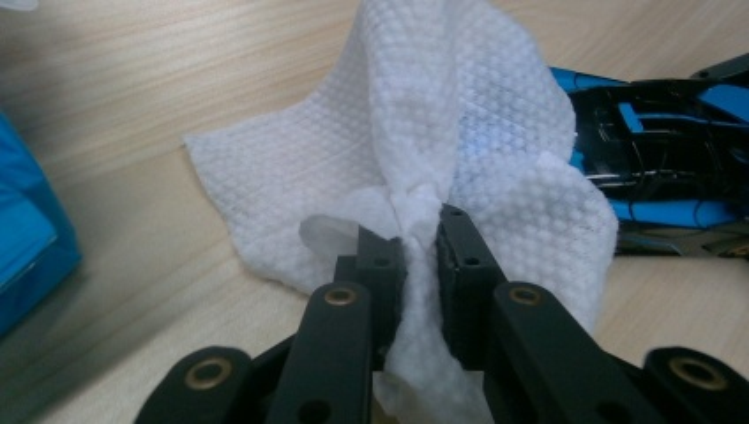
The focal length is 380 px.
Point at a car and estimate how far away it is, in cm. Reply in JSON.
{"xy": [661, 143], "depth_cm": 11.5}
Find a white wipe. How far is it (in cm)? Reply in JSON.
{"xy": [433, 124], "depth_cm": 9.7}
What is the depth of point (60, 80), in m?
0.125
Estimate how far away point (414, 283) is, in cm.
7.9
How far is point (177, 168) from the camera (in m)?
0.118
